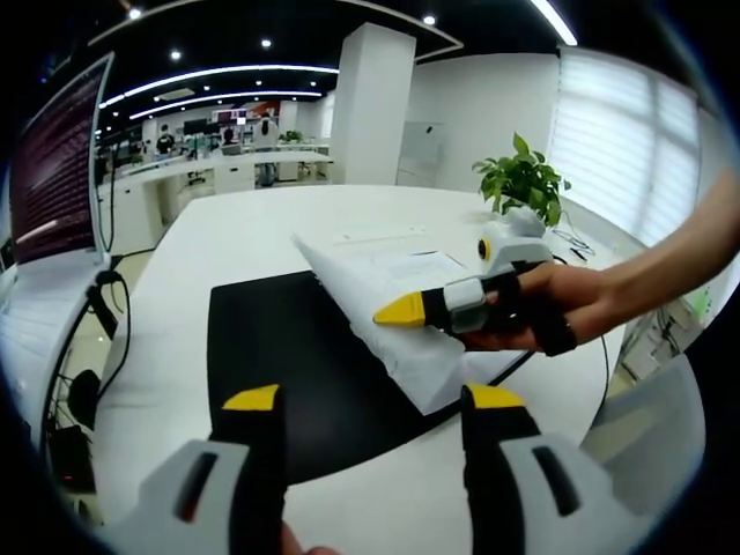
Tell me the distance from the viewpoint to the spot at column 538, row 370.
10.8 inches.
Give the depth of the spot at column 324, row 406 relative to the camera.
8.6 inches.
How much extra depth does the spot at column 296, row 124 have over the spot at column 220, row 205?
211.4 inches.
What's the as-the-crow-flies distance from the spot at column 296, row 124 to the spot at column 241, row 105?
74.4 inches.
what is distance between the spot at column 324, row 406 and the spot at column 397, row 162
128.5 inches.
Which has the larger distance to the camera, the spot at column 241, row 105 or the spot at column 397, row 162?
The spot at column 241, row 105.
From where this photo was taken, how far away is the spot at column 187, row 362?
8.8 inches.
